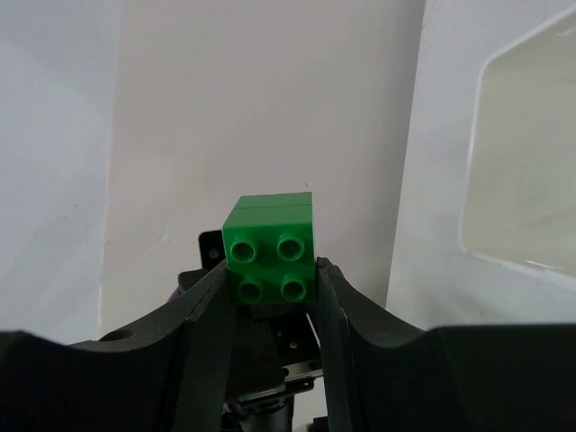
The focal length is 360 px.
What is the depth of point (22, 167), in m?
0.669
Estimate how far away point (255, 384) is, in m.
0.215
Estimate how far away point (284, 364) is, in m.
0.235
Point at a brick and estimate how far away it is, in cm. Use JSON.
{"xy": [269, 247], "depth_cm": 12.1}
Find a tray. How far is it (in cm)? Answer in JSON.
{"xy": [526, 171], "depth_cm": 25.8}
